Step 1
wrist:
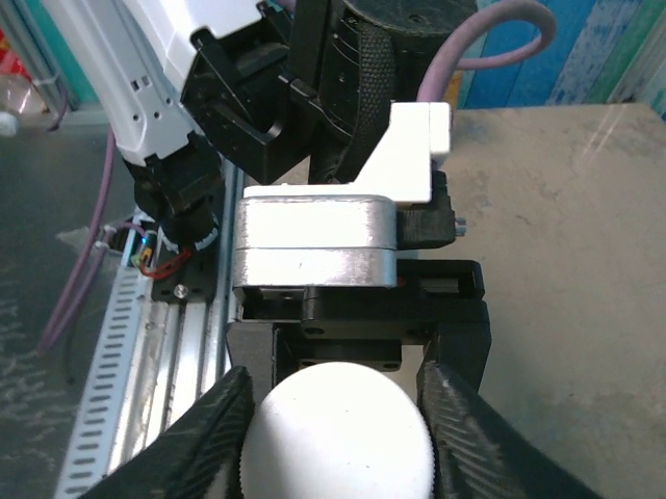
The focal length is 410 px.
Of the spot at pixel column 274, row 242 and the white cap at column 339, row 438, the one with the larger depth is the spot at pixel column 274, row 242.
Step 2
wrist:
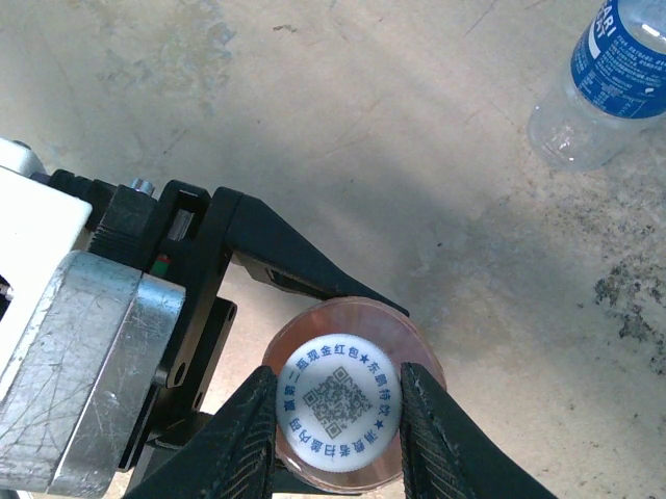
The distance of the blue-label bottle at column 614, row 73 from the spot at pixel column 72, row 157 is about 15.6 in.
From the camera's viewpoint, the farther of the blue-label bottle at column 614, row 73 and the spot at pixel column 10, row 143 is the blue-label bottle at column 614, row 73.
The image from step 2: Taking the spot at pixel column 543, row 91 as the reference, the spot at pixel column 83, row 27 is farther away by 2.9 in.
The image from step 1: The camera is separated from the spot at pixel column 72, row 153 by 24.2 in.
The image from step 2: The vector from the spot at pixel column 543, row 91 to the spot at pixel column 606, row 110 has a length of 3.9 in.
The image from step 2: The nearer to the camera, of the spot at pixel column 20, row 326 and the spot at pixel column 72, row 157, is the spot at pixel column 20, row 326.
